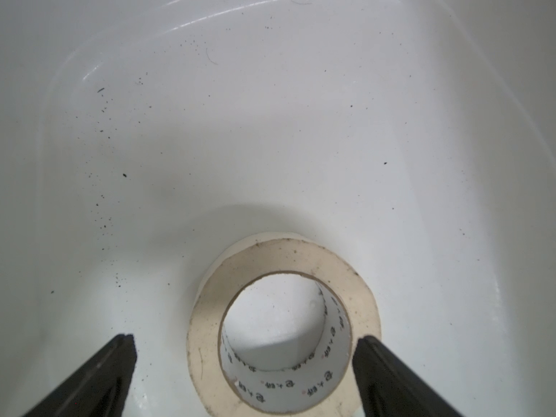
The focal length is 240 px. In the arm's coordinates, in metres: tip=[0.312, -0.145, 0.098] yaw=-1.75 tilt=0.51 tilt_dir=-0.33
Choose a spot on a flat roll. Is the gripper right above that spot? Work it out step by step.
Flat roll: at (208, 321)
Spot straight below the gripper: (239, 290)
Error right in the picture ≈ -0.019 m
Error up in the picture ≈ -0.008 m
Picture right, in the arm's axes = (cos(yaw), sin(yaw)) = (cos(-1.75), sin(-1.75)) = (-0.178, -0.984)
Picture up, in the arm's axes = (-sin(yaw), cos(yaw)) = (0.984, -0.178)
Move = error right × picture right + error up × picture up = -0.019 × (-0.178, -0.984) + (-0.008) × (0.984, -0.178) = (-0.004, 0.020) m
Goal = tip + move = (0.312, -0.145) + (-0.004, 0.020) = (0.308, -0.125) m
Distance to move = √((-0.004)² + 0.020²) = 0.02040 m
Lined up (within 0.02 m)? 0.02040 ≥ 0.02, so no
